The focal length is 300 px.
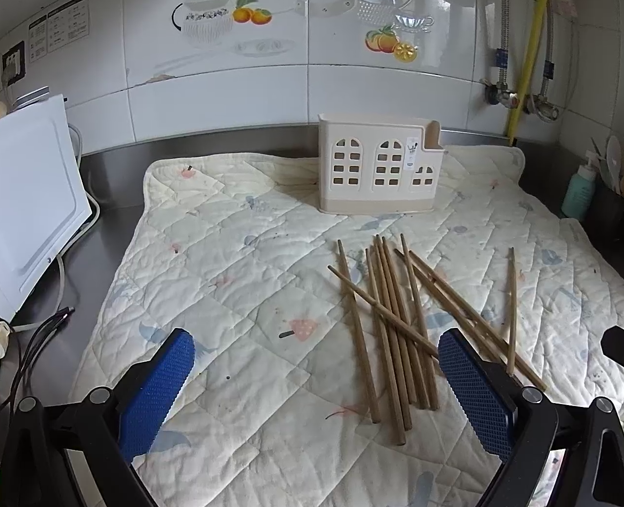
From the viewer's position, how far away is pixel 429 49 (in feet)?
1.410

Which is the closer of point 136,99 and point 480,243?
point 480,243

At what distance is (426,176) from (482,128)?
0.260m

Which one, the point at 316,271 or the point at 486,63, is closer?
the point at 316,271

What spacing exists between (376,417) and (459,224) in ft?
1.121

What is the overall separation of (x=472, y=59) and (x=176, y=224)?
0.624 meters

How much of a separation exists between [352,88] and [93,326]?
21.06 inches

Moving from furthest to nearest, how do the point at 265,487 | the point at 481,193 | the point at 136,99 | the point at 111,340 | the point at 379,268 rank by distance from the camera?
1. the point at 481,193
2. the point at 136,99
3. the point at 379,268
4. the point at 111,340
5. the point at 265,487

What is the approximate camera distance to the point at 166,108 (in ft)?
1.465

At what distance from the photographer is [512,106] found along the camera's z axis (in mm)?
432

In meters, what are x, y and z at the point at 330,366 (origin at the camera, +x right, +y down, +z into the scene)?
(0.016, 0.096, 0.244)

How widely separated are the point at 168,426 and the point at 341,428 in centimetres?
13.5

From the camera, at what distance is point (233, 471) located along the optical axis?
16.6 cm

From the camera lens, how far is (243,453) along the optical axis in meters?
0.179

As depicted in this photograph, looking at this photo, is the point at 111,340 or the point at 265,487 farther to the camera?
the point at 111,340

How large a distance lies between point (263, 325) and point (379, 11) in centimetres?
52.3

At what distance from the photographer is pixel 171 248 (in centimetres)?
38.3

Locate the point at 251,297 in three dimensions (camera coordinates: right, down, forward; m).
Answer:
(-0.063, 0.047, 0.309)

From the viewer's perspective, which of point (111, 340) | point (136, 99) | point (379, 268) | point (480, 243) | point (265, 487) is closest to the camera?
point (265, 487)

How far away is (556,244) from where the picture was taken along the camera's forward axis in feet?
1.240

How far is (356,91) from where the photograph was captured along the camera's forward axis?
1.562ft

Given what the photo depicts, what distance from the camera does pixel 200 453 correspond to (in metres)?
0.174

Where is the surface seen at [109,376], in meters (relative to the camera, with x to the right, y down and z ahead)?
(-0.188, 0.115, 0.216)
